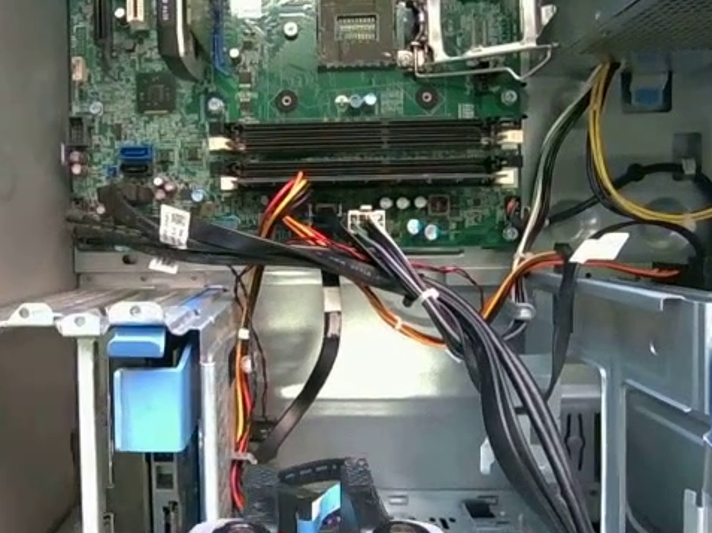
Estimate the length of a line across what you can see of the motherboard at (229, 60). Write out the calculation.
Physical size ≈ 23.8 cm
Edges: (70, 58), (521, 65)
Size in the image = √((521 - 70)² + (65 - 58)²) = 451 px
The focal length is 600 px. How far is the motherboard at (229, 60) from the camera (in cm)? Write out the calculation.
Distance = focal length · physical size / size in the image = 600 · 23.8 / 451 = 31.7 cm
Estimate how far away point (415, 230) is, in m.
0.31
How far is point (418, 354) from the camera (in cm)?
33.6
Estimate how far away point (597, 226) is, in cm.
32.0
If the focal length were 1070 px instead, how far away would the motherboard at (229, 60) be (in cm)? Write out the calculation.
Distance = focal length · physical size / size in the image = 1070 · 23.8 / 451 = 56.5 cm
